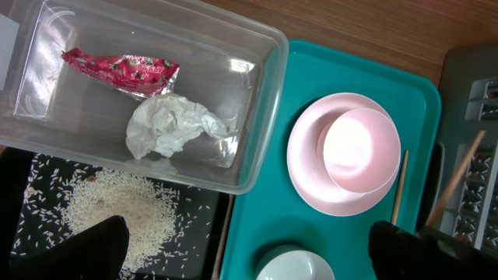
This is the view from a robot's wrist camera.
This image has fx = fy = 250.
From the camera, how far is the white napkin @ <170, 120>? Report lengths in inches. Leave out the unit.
12.2
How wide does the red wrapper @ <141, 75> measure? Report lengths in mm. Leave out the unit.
41
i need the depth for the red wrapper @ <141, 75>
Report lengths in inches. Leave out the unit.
12.6
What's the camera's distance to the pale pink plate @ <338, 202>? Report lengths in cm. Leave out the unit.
39.0
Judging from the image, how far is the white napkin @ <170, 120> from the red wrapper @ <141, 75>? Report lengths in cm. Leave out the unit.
7.2
